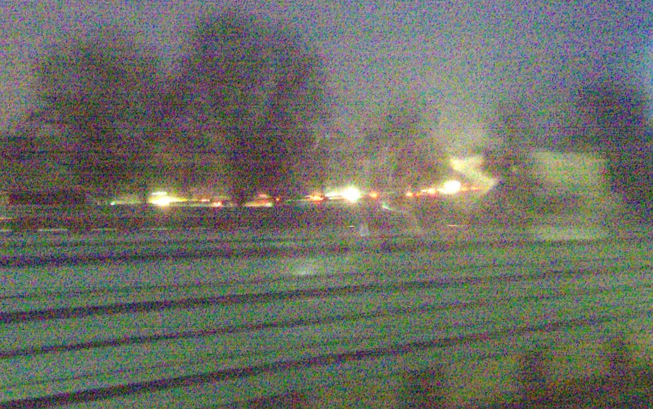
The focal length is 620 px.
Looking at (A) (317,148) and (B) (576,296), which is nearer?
(B) (576,296)

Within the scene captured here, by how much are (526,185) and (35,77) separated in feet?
90.3

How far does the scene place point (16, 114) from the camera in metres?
26.0

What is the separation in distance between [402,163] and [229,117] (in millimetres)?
30950

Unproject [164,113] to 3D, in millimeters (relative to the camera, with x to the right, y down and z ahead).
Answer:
(-7555, -4064, 28191)

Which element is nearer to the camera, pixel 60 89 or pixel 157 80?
pixel 60 89

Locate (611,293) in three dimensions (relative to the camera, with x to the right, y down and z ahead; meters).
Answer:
(1.95, 0.59, 4.54)

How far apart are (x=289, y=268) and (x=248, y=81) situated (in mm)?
30027

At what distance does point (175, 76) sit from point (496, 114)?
42331mm

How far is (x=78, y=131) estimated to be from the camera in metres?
29.4

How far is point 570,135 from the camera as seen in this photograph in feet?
13.5

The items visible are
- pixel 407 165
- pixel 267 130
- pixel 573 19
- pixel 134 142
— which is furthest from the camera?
pixel 407 165

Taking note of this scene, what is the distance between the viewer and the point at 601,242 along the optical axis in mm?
4494

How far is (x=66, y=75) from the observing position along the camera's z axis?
2587cm

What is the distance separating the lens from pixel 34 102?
26147 mm

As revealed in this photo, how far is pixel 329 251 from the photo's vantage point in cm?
309

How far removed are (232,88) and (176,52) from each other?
487 cm

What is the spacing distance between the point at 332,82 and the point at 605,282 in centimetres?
3124

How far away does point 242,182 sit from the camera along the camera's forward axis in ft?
113

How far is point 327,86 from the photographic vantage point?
35.0 metres

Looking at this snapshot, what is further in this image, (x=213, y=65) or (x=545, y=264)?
(x=213, y=65)

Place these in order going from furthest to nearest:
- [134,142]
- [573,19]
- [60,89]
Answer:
[134,142] → [60,89] → [573,19]

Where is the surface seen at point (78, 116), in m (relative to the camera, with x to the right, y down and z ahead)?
(-11.67, -3.94, 28.14)
